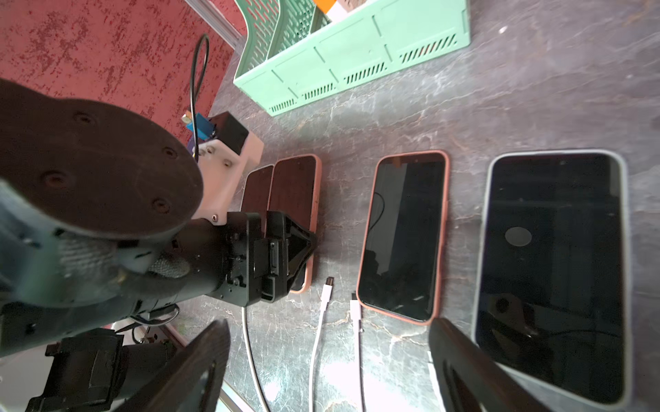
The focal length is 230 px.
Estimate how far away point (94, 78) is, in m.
0.51
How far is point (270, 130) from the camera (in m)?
0.44
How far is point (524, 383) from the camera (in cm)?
15.2
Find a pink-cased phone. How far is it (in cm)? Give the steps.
Position in the image: (403, 235)
Endpoints: (396, 317), (410, 153)
Span in the image = sqrt((410 - 396)^2 + (317 - 153)^2) = 165 px
Actual span ≈ 15.1 cm
Depth = focal length * actual span / span in the image = 230 * 15.1 / 165 = 21.0 cm
